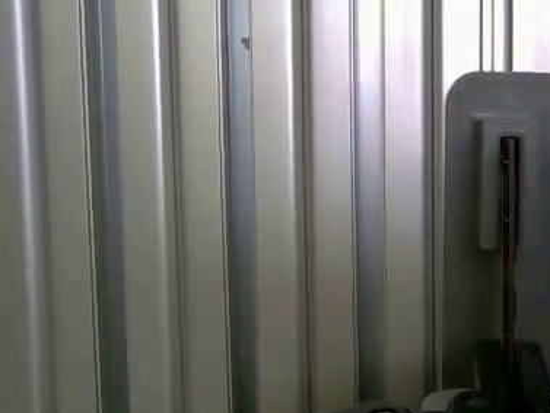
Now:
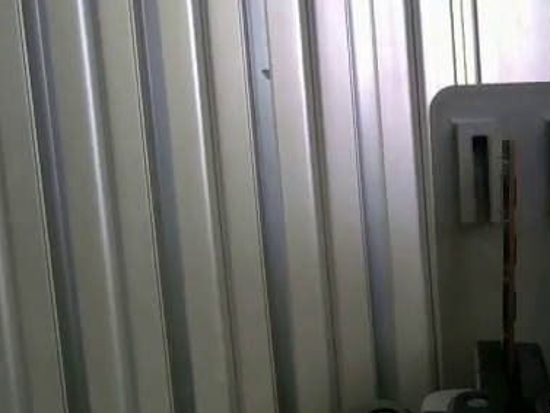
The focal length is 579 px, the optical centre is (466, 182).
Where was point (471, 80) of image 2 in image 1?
[500, 65]
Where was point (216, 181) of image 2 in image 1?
[173, 172]
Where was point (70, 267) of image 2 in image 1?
out of view
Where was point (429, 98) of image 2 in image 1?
[446, 84]
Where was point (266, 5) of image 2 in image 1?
out of view
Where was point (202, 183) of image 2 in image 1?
[155, 173]
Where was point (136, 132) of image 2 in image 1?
[76, 103]
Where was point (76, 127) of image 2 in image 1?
[0, 93]
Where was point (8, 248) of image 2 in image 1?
out of view
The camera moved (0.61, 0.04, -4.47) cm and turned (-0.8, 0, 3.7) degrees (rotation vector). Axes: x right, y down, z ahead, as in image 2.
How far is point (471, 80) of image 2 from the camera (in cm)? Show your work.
In image 1: (500, 65)
Lens distortion: small
With the camera's turn undone = (500, 65) rotated by (0.8, 0, -3.7) degrees = (492, 55)
Disparity in y = 55 - 80 = -25 px
Pixels from centre = 55 - 182 = -127 px
Depth = (focal length · move down - pixels from centre · move ahead) / disparity = (579 · 0.04 - (-127) · (-4.47)) / (-25) = (23.16 - 567.69) / (-25) = -544.53 / (-25) = 21.8 cm
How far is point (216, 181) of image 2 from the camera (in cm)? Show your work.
In image 1: (173, 172)
Lens distortion: small
With the camera's turn undone = (173, 172) rotated by (0.8, 0, -3.7) degrees = (173, 183)
Disparity in x = 173 - 216 = -43 px
Pixels from centre = 173 - 466 = -293 px
Depth = (focal length · move right - pixels from centre · move ahead) / disparity = (579 · 0.61 - (-293) · (-4.47)) / (-43) = (353.19 - 1309.71) / (-43) = -956.52 / (-43) = 22.2 cm
